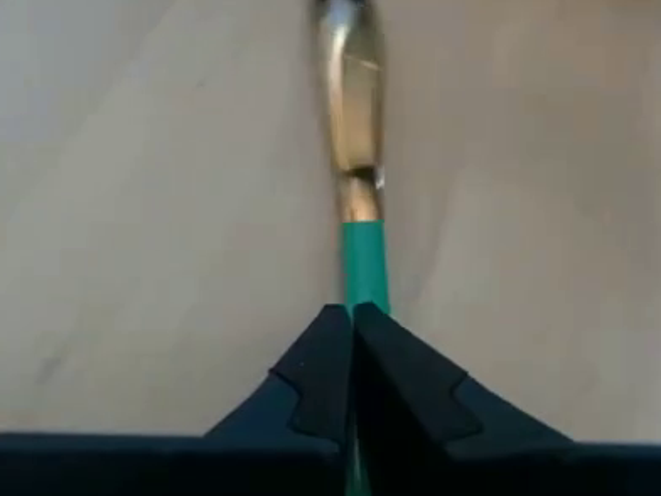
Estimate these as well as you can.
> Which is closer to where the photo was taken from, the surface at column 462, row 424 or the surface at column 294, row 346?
The surface at column 462, row 424
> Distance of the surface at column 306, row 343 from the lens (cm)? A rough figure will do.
Approx. 8 cm
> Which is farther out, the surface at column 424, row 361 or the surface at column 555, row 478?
The surface at column 424, row 361
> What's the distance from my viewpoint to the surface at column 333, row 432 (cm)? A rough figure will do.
Approx. 6 cm
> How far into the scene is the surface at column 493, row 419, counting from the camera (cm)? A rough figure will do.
Approx. 6 cm
